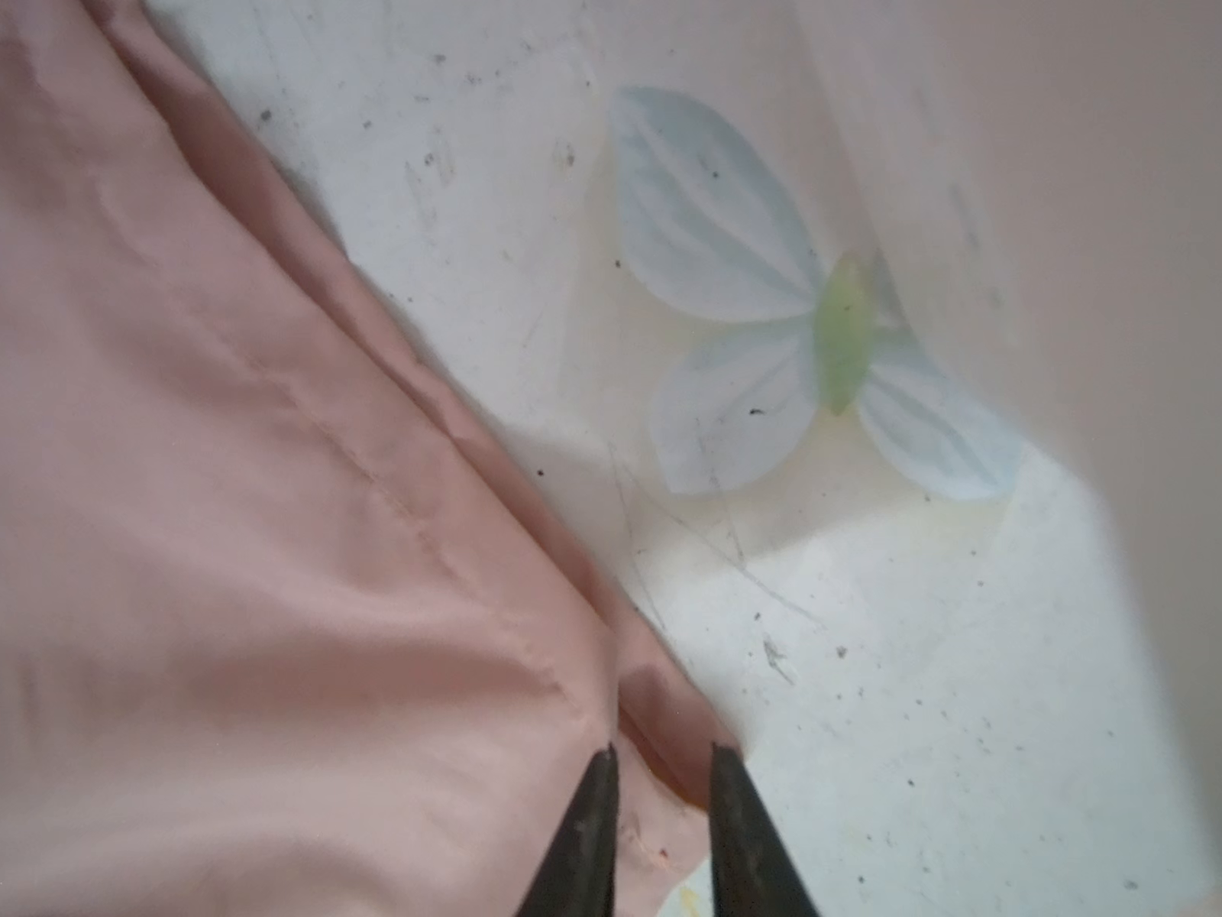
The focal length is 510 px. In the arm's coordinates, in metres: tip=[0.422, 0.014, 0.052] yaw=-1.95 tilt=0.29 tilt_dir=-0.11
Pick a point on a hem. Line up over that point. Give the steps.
Hem: at (659, 698)
Spot straight below the gripper: (670, 663)
Error right in the image ~ -0.002 m
Error up in the image ~ -0.008 m
Image right, in the arm's axes = (cos(yaw), sin(yaw)) = (cos(-1.95), sin(-1.95)) = (-0.370, -0.929)
Image up, in the arm's axes = (-sin(yaw), cos(yaw)) = (0.929, -0.370)
Move = error right * image right + error up * image up = -0.002 * (-0.370, -0.929) + (-0.008) * (0.929, -0.370) = (-0.007, 0.005) m
New position = tip + move = (0.422, 0.014) + (-0.007, 0.005) = (0.415, 0.019) m
Distance to move = sqrt((-0.007)**2 + 0.005**2) = 0.009 m
Lined up before the move (within 0.02 m)? 0.009 < 0.02, so yes
